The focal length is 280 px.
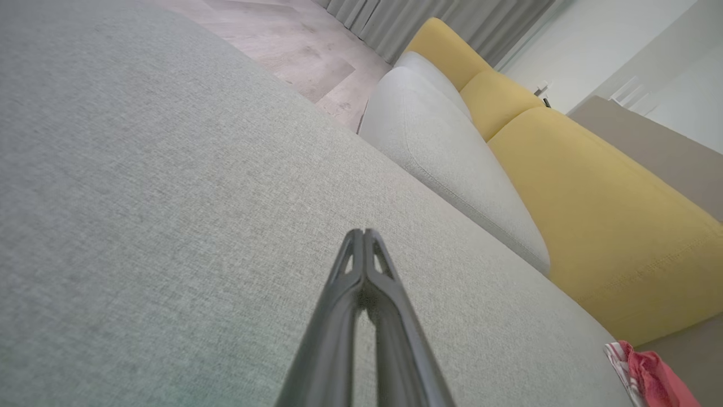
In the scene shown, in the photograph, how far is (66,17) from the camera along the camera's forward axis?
0.195 m

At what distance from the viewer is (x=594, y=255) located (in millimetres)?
704

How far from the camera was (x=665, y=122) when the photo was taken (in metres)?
1.326

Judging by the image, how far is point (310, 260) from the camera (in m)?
0.175

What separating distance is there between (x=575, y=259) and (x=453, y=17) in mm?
3173

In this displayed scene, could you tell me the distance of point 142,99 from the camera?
18.1cm

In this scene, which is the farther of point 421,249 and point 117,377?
point 421,249

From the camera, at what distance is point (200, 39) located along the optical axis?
296 mm

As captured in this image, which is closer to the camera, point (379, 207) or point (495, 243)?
point (379, 207)

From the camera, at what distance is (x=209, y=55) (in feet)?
0.909

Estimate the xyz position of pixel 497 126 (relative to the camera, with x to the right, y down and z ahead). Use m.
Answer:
(0.783, -0.506, 1.571)

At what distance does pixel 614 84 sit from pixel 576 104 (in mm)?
196

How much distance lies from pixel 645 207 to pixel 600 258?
0.567ft

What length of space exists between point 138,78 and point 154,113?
41 mm

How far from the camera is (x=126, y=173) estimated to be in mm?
142

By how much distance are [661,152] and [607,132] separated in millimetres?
328

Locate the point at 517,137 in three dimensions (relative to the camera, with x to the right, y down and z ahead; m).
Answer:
(0.769, -0.385, 1.350)

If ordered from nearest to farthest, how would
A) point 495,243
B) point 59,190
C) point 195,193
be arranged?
1. point 59,190
2. point 195,193
3. point 495,243

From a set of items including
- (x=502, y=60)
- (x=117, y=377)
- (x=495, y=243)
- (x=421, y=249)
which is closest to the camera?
(x=117, y=377)

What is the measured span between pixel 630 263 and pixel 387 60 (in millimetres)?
3277

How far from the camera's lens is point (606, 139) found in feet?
4.194

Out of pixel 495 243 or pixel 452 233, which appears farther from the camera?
pixel 495 243

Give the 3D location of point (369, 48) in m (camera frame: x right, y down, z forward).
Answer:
(0.087, -1.884, 3.092)
